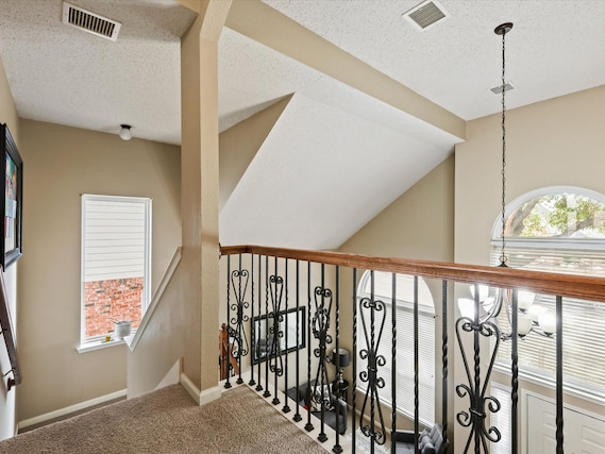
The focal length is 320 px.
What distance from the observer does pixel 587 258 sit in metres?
3.41

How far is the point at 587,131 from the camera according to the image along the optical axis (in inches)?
130

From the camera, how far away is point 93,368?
4.01m

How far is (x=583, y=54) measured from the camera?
2.71 metres

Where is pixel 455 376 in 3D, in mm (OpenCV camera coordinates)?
(1990, 1950, 4235)

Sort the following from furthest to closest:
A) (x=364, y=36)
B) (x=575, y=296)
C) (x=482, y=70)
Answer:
(x=482, y=70)
(x=364, y=36)
(x=575, y=296)

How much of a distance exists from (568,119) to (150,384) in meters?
4.71

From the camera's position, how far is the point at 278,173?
3756mm

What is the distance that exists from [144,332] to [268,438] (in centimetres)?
157

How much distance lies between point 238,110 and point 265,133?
372 mm

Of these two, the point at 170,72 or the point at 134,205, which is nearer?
the point at 170,72

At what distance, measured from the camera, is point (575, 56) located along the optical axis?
2.74 m

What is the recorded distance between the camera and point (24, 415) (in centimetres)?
357

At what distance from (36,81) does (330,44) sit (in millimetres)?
2439

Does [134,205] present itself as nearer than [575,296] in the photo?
No

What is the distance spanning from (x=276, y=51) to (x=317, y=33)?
414 millimetres

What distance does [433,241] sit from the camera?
4843 millimetres

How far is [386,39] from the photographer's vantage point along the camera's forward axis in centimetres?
249

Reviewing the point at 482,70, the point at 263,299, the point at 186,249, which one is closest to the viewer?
the point at 186,249

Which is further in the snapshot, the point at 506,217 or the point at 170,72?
the point at 506,217

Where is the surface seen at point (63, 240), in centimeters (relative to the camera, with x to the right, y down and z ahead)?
(-286, 16, 382)

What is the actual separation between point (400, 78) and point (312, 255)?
7.37ft

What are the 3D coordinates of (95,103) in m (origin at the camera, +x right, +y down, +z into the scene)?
(-2.03, -1.20, 3.12)
